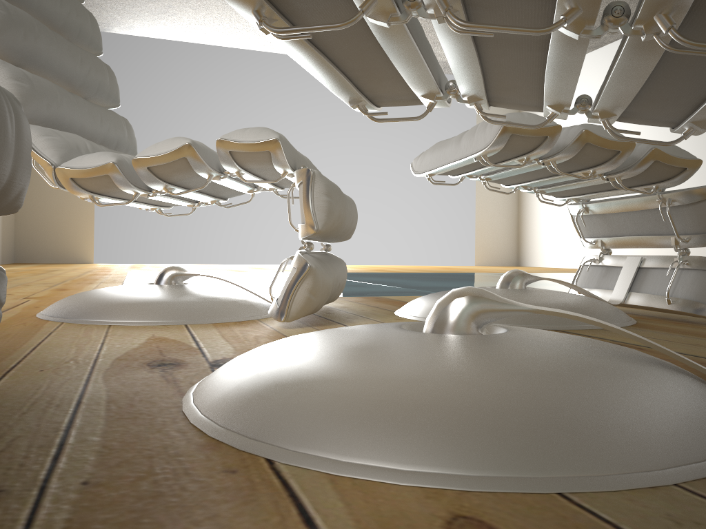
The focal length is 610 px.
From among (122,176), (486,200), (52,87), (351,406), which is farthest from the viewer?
(486,200)

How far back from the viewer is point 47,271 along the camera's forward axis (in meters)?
4.04

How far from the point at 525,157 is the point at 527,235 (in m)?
6.93

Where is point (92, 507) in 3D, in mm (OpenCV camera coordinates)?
(-145, 145, 339)

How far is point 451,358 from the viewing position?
51 cm

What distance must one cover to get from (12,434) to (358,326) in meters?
0.35

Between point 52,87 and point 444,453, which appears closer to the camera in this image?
point 444,453

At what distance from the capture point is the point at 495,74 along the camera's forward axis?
2.21 feet

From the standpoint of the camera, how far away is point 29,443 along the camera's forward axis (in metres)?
0.45

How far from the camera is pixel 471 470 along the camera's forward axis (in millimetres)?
381

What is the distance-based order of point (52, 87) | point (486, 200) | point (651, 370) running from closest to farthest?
point (651, 370) < point (52, 87) < point (486, 200)

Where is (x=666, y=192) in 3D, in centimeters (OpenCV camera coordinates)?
(71, -12, 139)

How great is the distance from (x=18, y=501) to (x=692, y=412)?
0.46 metres

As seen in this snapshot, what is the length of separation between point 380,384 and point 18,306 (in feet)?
4.49

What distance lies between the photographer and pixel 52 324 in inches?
45.7

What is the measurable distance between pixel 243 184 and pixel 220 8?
493cm

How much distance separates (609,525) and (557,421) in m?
0.09

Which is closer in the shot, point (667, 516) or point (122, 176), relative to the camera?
point (667, 516)

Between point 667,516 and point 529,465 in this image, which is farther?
point 529,465

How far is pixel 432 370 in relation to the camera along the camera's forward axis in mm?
482

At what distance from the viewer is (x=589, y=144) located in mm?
1216

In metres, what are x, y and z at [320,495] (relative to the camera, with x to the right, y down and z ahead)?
(-0.02, 0.15, 0.36)

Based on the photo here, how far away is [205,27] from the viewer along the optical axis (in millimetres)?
6279
